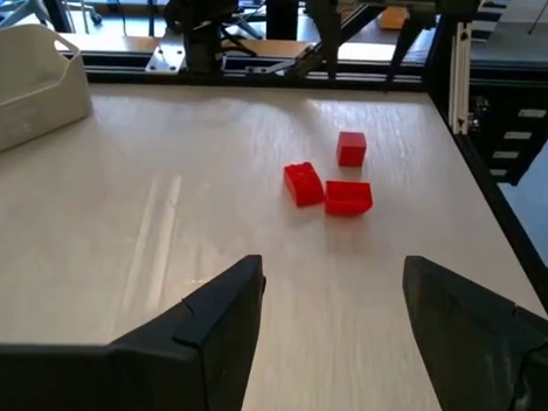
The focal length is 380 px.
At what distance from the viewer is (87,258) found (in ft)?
1.179

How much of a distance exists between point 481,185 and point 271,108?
0.296 metres

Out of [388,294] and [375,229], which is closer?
[388,294]

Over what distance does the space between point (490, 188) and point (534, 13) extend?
11.171 feet

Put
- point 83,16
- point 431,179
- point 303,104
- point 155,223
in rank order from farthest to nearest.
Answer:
point 83,16 → point 303,104 → point 431,179 → point 155,223

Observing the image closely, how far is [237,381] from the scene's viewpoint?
0.270 feet

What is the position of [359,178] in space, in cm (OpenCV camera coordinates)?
(10.1, -3.3, 44.6)

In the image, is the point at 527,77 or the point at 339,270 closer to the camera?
the point at 339,270

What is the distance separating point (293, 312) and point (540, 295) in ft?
0.758

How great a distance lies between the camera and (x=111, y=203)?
40.9cm

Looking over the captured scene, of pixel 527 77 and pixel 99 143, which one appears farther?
pixel 527 77

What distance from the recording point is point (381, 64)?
0.615m

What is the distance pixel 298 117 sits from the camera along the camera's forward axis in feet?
1.743

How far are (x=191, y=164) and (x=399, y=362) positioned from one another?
0.309m

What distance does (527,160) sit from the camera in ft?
2.157

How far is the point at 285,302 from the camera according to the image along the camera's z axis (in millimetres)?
331

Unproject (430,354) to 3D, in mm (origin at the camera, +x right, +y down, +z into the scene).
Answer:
(36, 34, 85)

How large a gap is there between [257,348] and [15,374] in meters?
0.283

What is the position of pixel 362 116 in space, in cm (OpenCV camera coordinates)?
(12.8, -12.8, 53.9)

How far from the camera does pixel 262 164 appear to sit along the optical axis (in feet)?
1.507

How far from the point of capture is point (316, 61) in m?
0.559

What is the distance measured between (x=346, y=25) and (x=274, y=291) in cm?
38.6

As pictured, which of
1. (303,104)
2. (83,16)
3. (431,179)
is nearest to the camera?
(431,179)
